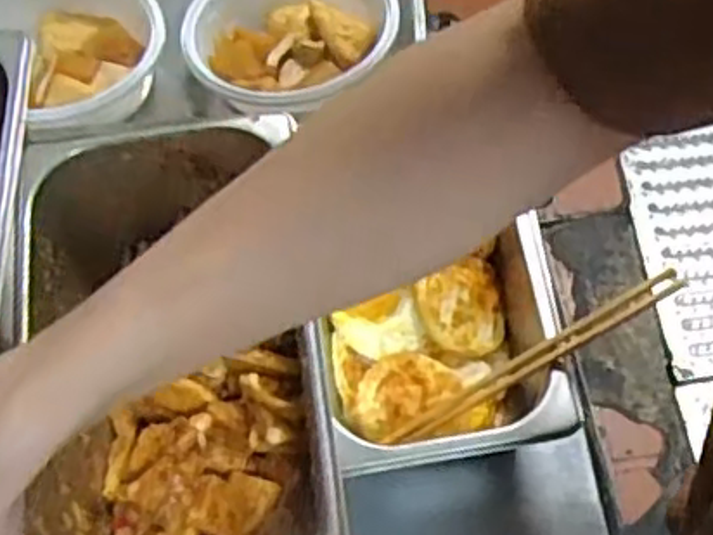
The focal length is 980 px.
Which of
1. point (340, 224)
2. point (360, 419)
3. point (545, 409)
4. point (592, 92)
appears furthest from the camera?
point (360, 419)

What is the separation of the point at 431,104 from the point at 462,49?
0.074ft

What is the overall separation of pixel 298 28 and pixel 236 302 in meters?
0.52

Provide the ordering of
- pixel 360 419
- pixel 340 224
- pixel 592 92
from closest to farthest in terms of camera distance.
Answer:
1. pixel 592 92
2. pixel 340 224
3. pixel 360 419

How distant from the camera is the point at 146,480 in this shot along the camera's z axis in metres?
0.60

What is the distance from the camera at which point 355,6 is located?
835mm

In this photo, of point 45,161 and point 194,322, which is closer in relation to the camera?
point 194,322

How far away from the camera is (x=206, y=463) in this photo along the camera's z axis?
627 mm

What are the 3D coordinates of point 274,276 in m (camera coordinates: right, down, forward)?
(-0.031, 0.003, 0.374)

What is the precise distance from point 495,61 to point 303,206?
8.6 centimetres

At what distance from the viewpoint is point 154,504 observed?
1.972 feet

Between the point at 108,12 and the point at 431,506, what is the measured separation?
1.670 feet

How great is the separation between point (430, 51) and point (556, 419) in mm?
297

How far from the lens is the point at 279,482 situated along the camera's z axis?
59.7 centimetres

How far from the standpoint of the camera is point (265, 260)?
36.9 cm

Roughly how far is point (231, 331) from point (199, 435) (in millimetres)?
267

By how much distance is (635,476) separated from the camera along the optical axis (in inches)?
54.94

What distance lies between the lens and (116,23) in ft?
2.85

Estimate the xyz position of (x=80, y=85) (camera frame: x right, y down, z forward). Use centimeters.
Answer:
(-22.0, -14.5, 81.1)

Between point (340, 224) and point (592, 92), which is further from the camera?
point (340, 224)

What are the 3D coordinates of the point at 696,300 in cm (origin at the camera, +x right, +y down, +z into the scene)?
(57.6, 5.5, 161.1)

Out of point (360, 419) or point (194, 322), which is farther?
point (360, 419)

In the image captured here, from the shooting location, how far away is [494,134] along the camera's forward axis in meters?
0.35
